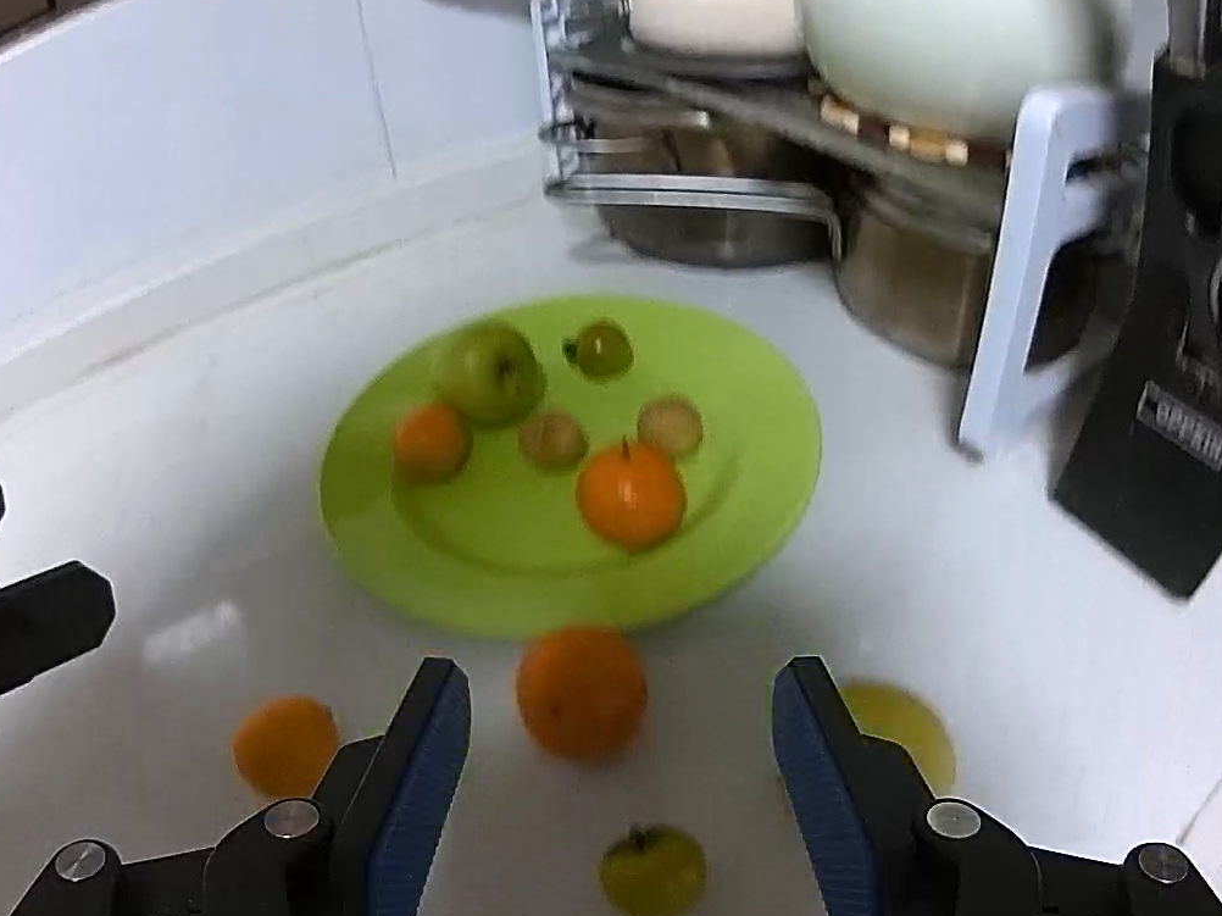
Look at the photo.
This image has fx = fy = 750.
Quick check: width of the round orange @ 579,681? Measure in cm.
4.0
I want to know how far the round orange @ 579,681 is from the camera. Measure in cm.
21.7
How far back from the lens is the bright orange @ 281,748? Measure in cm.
21.4
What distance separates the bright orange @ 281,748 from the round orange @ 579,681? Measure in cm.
10.2
